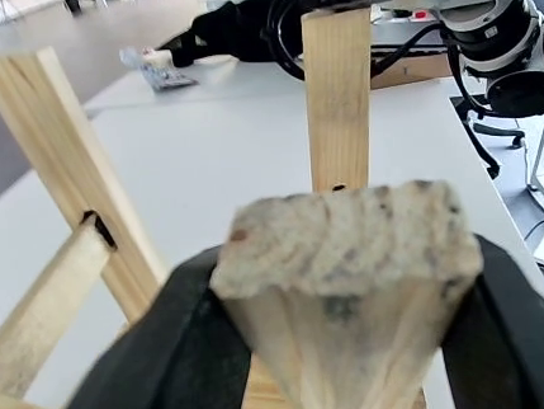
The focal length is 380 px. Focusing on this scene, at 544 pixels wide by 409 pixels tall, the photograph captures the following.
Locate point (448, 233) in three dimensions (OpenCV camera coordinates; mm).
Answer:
(32, 5, 66)

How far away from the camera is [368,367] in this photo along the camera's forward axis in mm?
79

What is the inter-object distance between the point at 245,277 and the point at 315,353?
2.3 cm

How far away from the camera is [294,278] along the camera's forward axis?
65mm

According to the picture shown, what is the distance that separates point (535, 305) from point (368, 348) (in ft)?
0.102

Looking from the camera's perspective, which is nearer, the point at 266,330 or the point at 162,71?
the point at 266,330

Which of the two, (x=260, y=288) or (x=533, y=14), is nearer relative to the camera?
(x=260, y=288)

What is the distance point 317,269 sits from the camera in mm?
66

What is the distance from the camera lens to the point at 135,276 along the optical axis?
212 millimetres

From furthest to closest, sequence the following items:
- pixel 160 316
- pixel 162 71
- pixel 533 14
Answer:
pixel 162 71, pixel 533 14, pixel 160 316

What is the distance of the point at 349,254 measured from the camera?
66mm

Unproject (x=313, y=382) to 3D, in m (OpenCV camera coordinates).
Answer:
(0.010, 0.042, 0.086)

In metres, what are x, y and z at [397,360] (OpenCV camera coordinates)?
(0.026, 0.032, 0.076)

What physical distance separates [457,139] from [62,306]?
0.498 m

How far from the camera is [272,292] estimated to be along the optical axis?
65 mm

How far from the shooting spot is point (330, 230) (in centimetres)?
7.2

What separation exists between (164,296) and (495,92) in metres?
0.391

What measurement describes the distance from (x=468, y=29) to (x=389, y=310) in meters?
0.328

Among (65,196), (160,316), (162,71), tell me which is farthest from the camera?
(162,71)

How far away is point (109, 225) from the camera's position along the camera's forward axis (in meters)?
0.195

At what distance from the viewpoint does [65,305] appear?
0.176 metres

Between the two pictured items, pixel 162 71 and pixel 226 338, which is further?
pixel 162 71

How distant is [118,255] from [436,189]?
0.172 meters
